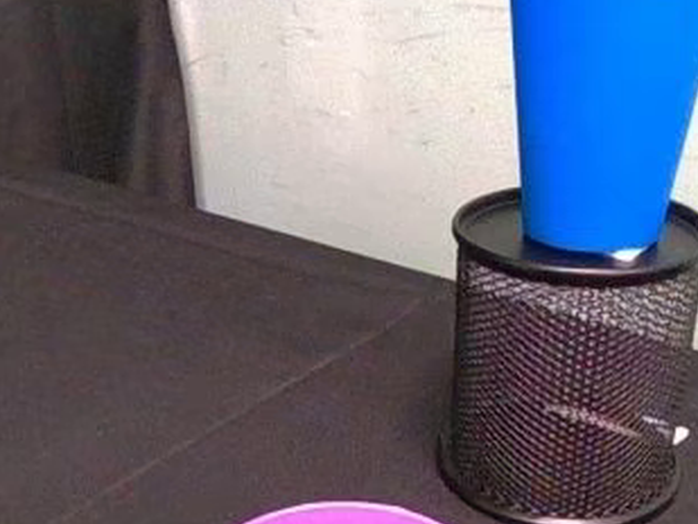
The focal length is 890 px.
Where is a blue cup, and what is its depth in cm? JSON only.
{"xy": [611, 39], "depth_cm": 24.6}
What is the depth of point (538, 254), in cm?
28.2
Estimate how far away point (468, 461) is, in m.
0.32
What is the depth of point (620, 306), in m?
0.27
